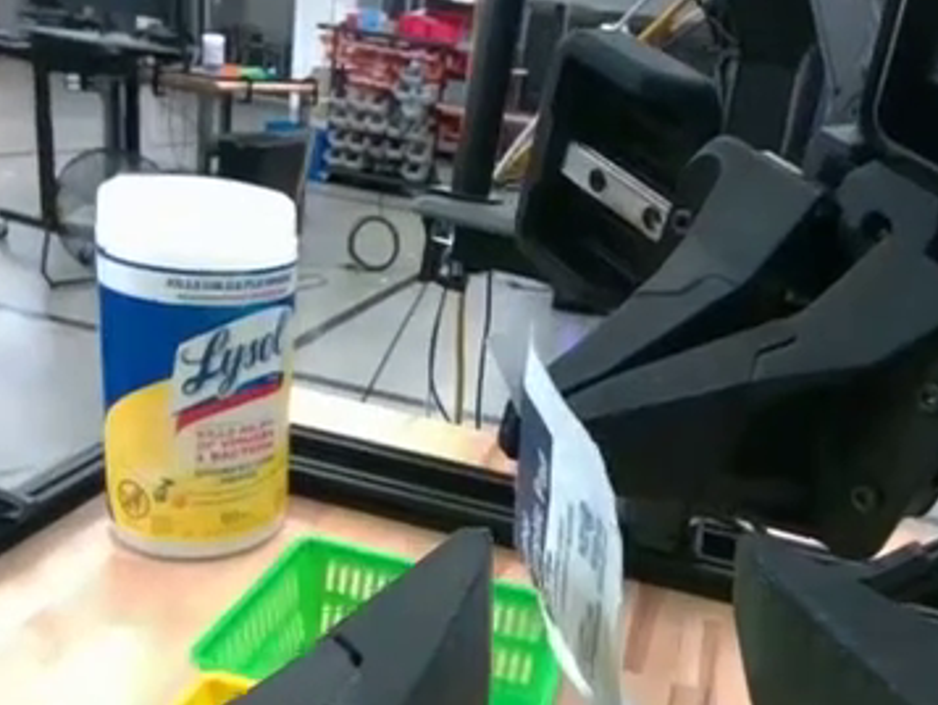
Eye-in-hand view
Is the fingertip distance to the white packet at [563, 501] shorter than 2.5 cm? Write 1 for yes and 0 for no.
1
